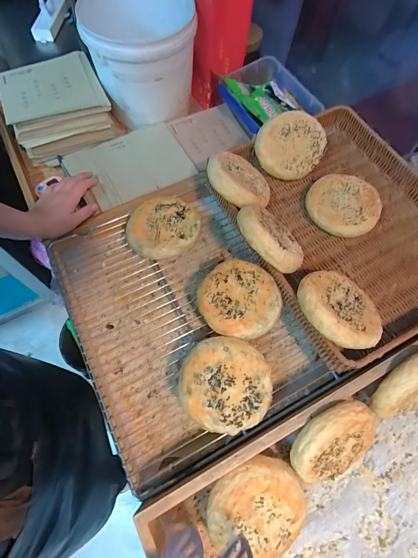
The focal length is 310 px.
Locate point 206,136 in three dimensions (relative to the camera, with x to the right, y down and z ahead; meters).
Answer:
(-0.005, -0.310, 0.671)

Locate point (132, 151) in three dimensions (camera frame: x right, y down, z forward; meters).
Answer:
(-0.169, -0.282, 0.679)

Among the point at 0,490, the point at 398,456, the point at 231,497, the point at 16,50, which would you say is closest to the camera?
the point at 0,490

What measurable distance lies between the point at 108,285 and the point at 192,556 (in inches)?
15.05

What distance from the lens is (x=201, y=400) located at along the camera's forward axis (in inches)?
14.95

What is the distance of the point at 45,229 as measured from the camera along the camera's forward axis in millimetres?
517

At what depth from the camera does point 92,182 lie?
585 millimetres

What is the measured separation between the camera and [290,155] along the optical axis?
543 mm

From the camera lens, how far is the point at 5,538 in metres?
0.31

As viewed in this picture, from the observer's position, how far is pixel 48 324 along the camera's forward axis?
1.32 meters

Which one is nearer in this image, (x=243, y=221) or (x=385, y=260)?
(x=243, y=221)

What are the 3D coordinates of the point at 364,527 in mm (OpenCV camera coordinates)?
(197, 315, 398)

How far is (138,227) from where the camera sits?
19.32 inches

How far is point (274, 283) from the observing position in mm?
462

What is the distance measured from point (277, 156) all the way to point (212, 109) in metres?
0.25

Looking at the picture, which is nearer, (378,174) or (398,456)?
(398,456)

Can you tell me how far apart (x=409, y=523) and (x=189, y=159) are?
2.239ft

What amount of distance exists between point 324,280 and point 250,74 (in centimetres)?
52.9

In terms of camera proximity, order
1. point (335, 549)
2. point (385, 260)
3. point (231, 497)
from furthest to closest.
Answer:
point (385, 260) → point (335, 549) → point (231, 497)

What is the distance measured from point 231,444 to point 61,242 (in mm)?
419

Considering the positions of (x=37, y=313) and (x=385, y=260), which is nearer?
(x=385, y=260)

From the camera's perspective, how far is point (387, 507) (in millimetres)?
408

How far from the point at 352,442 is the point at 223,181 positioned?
1.281 feet
